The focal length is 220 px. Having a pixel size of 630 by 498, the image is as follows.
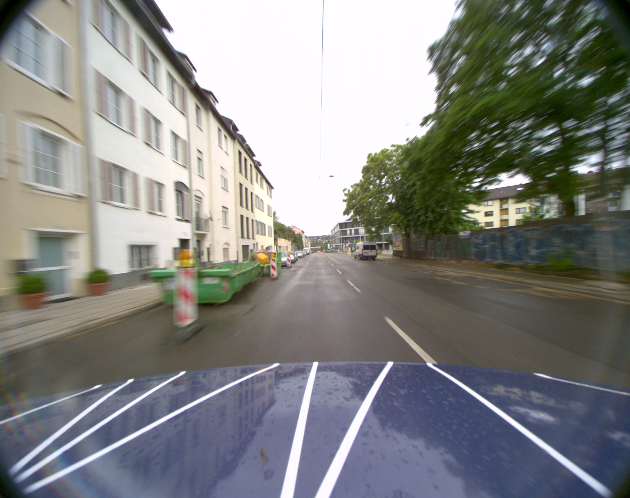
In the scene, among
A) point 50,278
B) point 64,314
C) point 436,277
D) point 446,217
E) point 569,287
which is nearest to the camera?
point 64,314

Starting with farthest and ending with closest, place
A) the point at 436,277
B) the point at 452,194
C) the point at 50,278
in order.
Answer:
the point at 452,194, the point at 436,277, the point at 50,278

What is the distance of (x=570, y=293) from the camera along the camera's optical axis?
23.3 feet

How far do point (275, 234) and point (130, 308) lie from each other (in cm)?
3630

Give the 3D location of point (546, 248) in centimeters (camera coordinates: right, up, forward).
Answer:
(1036, 15, 995)

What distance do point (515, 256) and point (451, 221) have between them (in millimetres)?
5998

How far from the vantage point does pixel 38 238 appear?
661 centimetres

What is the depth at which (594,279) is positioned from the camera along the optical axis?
26.6 ft

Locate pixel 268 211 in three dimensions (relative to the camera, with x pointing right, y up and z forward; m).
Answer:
(-7.71, 6.44, 35.93)

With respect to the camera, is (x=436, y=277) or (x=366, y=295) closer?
(x=366, y=295)

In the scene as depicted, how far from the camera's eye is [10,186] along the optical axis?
5787mm

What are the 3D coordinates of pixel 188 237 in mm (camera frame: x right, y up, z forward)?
(-7910, 876, 13731)

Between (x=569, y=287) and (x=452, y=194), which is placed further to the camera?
(x=452, y=194)

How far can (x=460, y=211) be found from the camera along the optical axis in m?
19.3

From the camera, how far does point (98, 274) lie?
7606 millimetres

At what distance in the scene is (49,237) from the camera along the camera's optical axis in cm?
688

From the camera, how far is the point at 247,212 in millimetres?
24365

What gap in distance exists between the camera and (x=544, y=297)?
276 inches

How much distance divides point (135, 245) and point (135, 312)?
5.06 m

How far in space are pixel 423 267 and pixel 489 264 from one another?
14.5 feet

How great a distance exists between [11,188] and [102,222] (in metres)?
2.61

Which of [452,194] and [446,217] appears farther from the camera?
[452,194]

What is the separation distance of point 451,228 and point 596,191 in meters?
10.6
